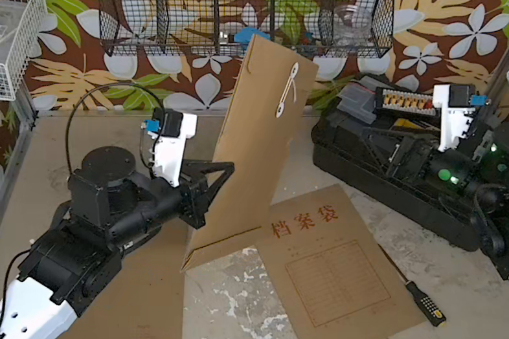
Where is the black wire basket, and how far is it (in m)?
(219, 2), 0.985 m
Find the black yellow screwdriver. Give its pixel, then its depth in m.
(436, 316), 0.869 m
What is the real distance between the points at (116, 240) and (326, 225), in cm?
58.3
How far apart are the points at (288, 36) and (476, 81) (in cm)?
49.9
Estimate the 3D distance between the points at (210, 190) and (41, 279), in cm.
24.0
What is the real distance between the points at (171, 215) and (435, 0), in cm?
78.8
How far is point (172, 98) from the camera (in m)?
1.236
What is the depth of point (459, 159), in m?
0.634
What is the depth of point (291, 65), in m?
0.690
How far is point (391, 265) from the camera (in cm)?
95.9
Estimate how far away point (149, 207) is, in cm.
55.9
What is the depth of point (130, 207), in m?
0.525
